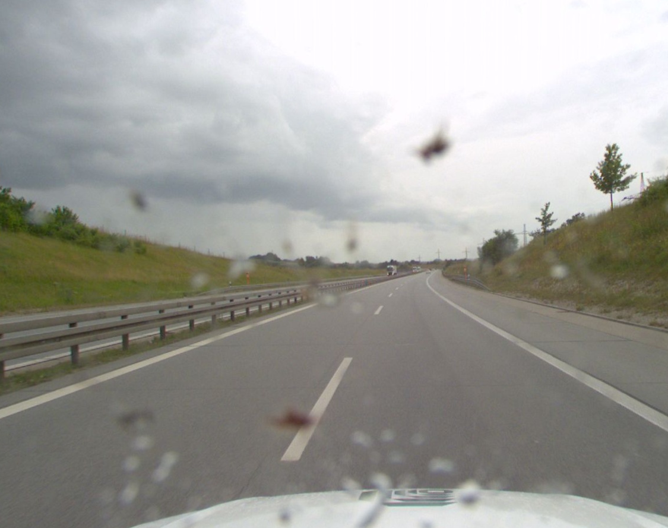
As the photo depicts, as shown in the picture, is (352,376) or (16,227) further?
(16,227)

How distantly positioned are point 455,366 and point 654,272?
642 inches

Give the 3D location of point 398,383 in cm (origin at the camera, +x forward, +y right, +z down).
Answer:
(790, 94, 164)

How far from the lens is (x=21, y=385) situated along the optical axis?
8782 millimetres

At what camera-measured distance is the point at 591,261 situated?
31.3 metres

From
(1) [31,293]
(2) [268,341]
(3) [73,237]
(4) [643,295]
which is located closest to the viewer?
(2) [268,341]

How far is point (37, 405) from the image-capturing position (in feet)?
24.5

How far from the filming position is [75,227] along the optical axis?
61.7m

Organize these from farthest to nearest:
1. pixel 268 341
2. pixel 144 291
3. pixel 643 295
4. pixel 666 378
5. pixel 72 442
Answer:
pixel 144 291, pixel 643 295, pixel 268 341, pixel 666 378, pixel 72 442

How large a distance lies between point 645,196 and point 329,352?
36732mm

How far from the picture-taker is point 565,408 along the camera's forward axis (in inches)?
239

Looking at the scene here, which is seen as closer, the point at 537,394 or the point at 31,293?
the point at 537,394

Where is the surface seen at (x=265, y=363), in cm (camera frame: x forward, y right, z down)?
(1020, -112, 172)

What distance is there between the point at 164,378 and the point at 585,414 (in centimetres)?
608

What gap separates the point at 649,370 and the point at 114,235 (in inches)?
2715

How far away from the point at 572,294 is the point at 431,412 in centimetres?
2298

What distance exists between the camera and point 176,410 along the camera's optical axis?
22.4ft

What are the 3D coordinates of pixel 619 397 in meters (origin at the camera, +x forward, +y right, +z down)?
(6.59, 3.48, 1.60)

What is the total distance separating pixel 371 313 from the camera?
22405 mm

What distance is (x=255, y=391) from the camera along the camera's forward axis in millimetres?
7744

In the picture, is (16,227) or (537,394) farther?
(16,227)

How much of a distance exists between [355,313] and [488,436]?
17.2m

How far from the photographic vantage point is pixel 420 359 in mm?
10204
